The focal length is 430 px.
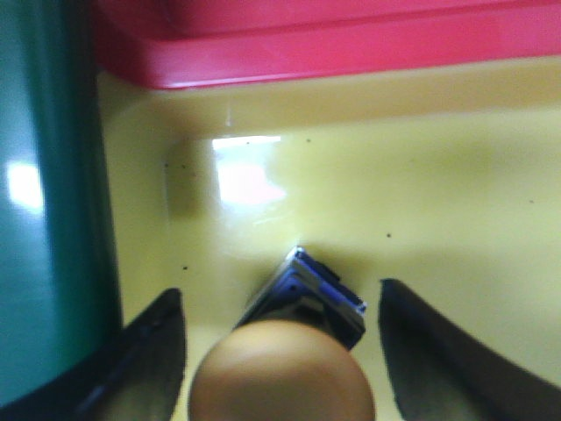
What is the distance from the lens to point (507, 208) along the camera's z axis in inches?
6.12

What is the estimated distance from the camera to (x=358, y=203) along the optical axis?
0.16 metres

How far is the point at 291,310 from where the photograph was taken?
0.13m

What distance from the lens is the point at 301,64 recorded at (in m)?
0.13

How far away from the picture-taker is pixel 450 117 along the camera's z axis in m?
0.15

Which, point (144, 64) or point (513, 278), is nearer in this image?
point (144, 64)

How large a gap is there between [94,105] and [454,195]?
122 millimetres

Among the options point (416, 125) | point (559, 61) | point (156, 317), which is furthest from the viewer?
point (416, 125)

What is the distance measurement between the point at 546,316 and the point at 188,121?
14.6 cm

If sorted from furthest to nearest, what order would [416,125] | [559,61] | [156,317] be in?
[416,125] > [559,61] > [156,317]

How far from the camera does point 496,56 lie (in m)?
0.12

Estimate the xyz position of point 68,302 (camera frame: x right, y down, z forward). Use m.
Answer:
(-0.048, 0.023, 0.099)

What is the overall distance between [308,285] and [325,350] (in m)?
0.05

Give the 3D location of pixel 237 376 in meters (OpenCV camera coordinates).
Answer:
(-0.008, 0.034, 0.084)

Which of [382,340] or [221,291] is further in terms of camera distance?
[221,291]

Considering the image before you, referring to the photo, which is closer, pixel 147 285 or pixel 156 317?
pixel 156 317

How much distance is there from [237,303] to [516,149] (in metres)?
0.12

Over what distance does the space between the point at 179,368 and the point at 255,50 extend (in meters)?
0.09

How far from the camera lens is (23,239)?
0.10m

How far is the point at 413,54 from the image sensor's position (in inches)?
4.93

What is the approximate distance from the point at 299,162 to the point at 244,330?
0.276 ft

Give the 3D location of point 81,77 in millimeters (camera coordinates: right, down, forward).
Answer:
(-46, -29, 101)

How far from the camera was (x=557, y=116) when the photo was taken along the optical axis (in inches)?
5.98
